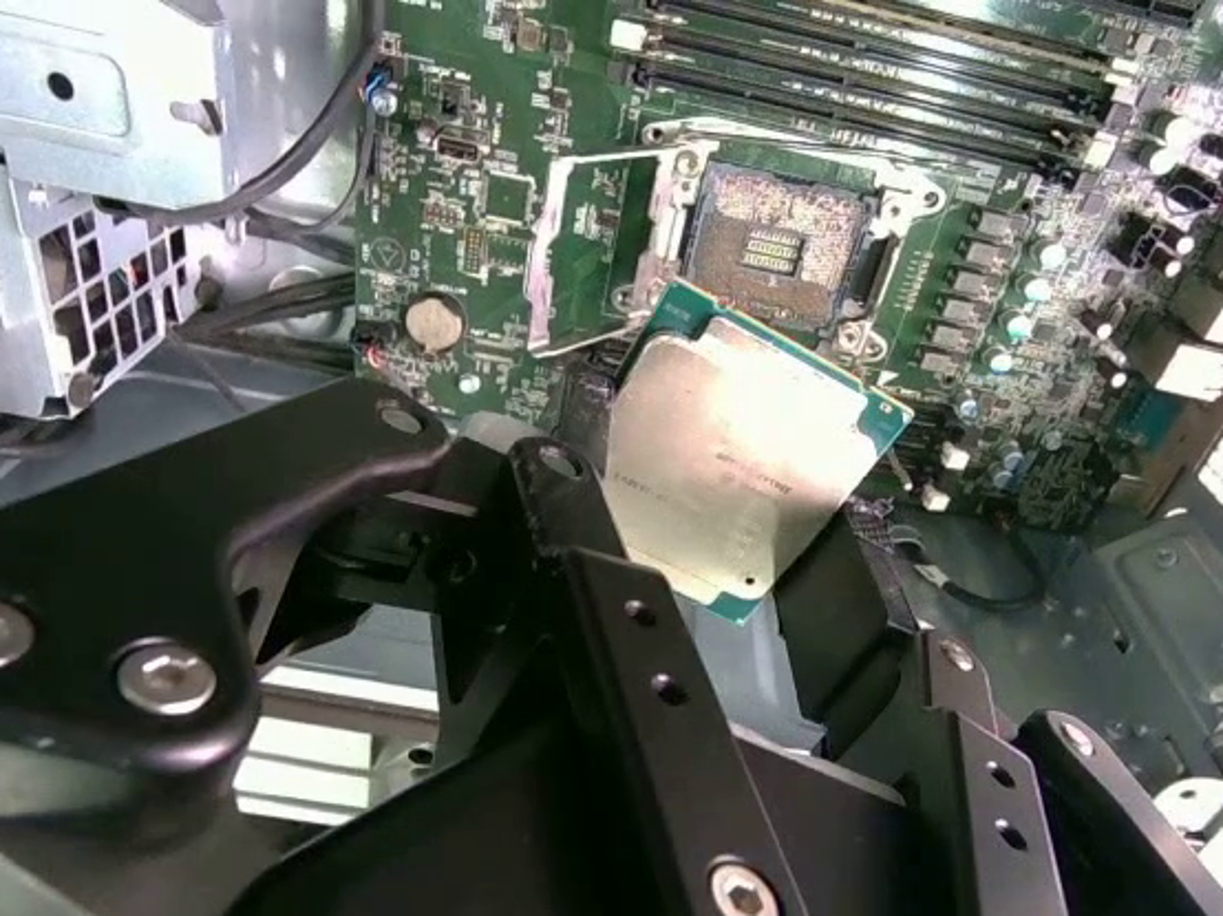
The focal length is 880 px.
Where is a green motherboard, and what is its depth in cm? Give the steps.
Location: (956, 197)
Endpoints: (360, 264), (1202, 264)
Size in the image = 1202 − 360 = 842 px
Physical size ≈ 29.4 cm
Distance = focal length × physical size ÷ size in the image = 880 × 29.4 ÷ 842 = 30.7 cm
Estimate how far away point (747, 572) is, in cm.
15.7
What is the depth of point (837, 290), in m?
0.31
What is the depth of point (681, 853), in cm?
6.4
